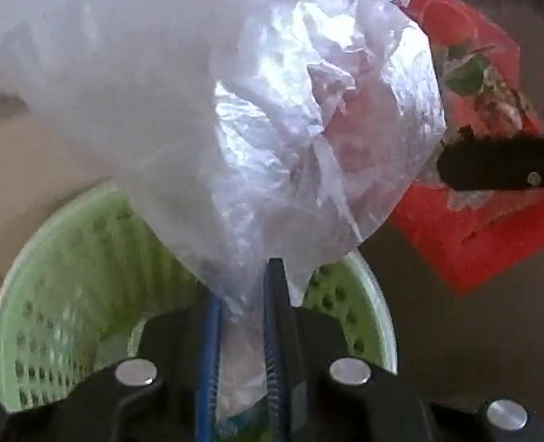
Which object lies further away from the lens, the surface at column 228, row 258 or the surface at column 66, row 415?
surface at column 228, row 258
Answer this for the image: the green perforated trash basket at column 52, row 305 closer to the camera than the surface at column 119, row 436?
no
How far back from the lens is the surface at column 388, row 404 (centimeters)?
7.3
